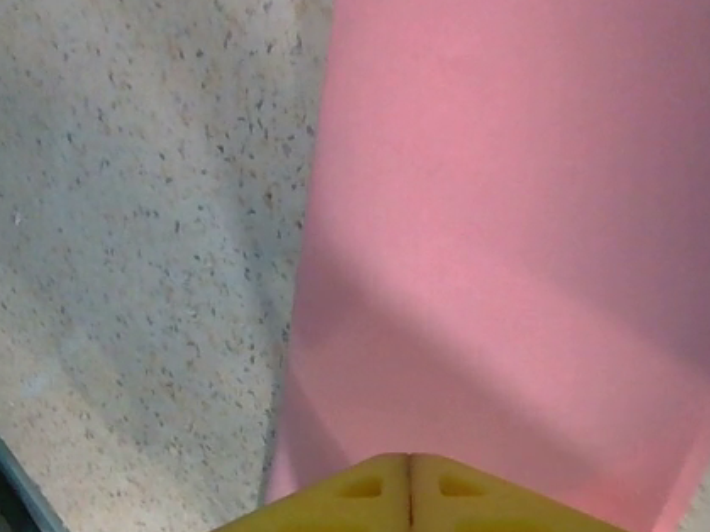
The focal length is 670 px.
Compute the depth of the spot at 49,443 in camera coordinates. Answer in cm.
It's about 32.3 cm away.

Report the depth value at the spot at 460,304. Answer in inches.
Close to 5.4 in.

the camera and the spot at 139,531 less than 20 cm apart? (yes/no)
No

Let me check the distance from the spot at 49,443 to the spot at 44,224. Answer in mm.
The distance is about 110 mm.

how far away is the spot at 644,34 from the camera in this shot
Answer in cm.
Around 10.0 cm.

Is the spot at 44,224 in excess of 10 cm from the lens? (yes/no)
Yes

